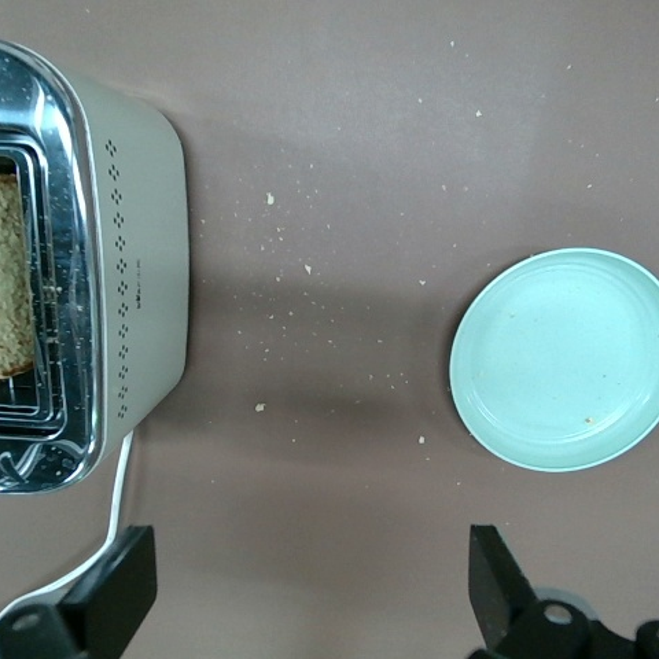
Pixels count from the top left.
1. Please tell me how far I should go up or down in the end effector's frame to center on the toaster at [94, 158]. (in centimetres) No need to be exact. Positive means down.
-14
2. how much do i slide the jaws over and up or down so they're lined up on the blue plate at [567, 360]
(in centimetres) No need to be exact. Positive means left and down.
-20, -1
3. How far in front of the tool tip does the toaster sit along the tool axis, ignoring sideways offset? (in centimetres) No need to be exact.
12
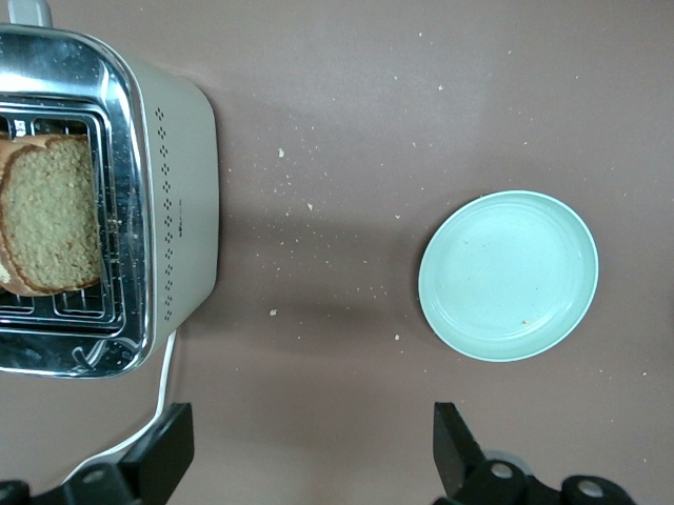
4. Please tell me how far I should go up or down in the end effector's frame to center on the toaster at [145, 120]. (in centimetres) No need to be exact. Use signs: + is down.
-14
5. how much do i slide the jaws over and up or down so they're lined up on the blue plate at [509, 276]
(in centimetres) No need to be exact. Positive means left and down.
-20, -1
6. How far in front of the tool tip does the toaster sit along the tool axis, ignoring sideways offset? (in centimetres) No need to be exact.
12
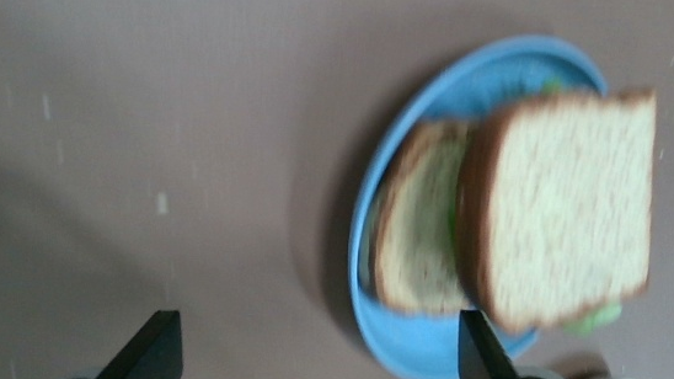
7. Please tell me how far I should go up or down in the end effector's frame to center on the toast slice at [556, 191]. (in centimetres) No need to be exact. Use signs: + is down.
-3
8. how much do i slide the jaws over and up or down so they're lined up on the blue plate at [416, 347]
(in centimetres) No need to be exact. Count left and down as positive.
-5, +6
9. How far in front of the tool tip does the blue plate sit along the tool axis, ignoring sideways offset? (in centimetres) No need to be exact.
10
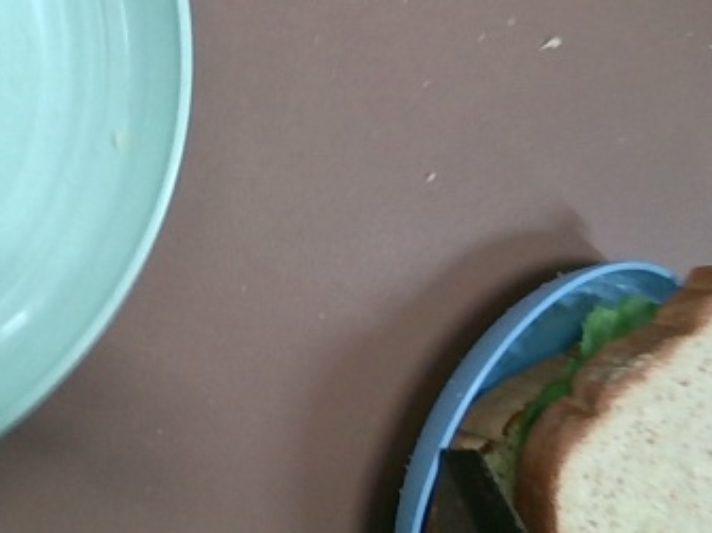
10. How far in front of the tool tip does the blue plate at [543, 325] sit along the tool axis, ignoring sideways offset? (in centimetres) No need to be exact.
15
